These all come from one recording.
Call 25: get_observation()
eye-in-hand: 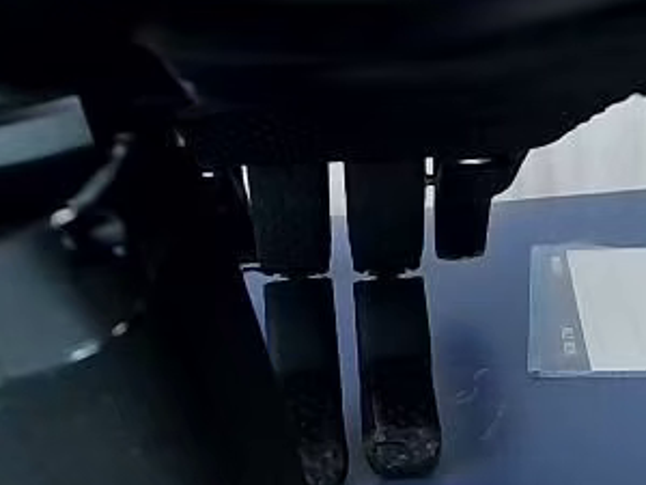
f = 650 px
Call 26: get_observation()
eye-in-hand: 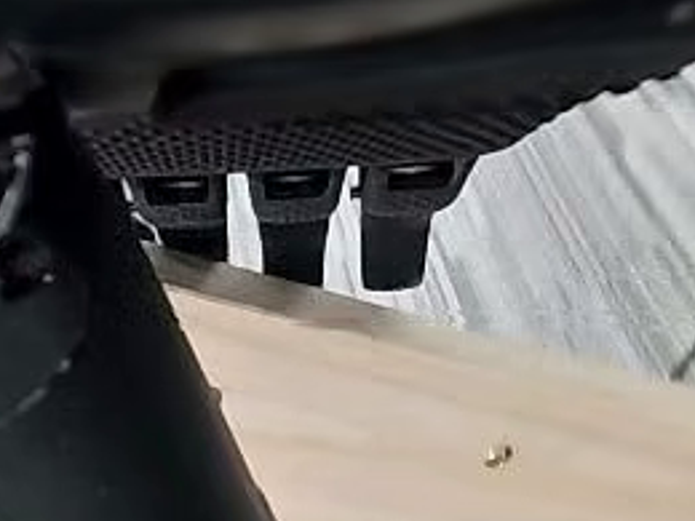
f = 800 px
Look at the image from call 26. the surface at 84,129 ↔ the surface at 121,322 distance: 1.5cm
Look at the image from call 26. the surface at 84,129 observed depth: 5.6cm
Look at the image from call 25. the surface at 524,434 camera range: 13.2cm
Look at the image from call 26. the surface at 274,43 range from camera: 4.9cm
